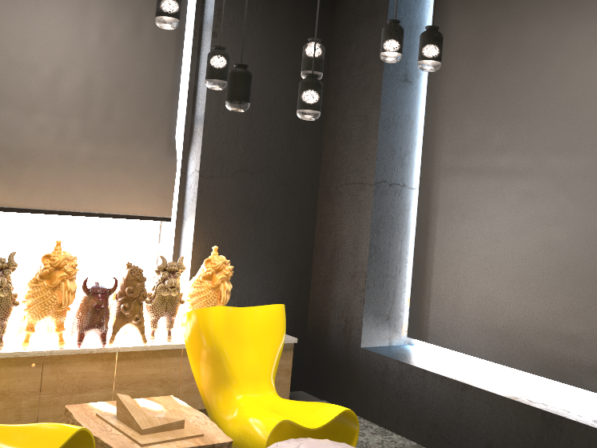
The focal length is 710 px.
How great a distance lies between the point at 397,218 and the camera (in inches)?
214

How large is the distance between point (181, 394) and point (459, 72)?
9.94ft

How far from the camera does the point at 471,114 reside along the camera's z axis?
5.09 meters

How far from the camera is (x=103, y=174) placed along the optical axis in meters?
4.99

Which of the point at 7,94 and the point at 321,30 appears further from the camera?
the point at 321,30

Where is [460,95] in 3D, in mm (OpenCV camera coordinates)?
(1197, -947, 5174)

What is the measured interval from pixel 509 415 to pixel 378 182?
1893 mm

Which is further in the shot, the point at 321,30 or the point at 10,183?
the point at 321,30

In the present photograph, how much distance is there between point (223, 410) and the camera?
4.09m

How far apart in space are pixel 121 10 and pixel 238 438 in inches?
120

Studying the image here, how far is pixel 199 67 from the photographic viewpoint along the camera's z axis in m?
5.29

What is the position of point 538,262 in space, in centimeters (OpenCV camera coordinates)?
(154, 25, 458)

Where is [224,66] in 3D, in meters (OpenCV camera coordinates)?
(-0.40, -0.85, 3.77)

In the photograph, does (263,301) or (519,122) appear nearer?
(519,122)

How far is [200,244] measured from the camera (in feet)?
17.2

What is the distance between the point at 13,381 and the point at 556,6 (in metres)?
4.09

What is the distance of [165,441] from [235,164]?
238 cm

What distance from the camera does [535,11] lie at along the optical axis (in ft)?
15.3

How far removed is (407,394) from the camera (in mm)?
4896

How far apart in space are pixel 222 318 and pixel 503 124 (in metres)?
2.34

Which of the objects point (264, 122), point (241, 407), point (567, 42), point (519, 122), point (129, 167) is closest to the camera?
point (241, 407)

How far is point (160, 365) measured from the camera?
4.70m

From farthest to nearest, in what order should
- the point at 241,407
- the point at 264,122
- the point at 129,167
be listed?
the point at 264,122 > the point at 129,167 > the point at 241,407
